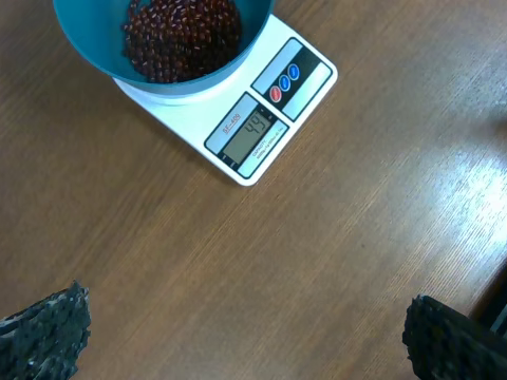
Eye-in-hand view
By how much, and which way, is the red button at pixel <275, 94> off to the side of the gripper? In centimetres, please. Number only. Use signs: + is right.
+2

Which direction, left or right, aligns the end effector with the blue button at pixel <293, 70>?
right

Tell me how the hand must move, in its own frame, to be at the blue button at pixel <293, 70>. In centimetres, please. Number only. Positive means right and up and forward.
(+4, +3, +28)

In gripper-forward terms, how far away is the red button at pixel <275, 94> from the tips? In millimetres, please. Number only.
272

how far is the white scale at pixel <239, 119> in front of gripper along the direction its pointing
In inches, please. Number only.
10

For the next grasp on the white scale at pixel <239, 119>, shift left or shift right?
left

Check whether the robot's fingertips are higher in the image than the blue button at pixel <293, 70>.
no

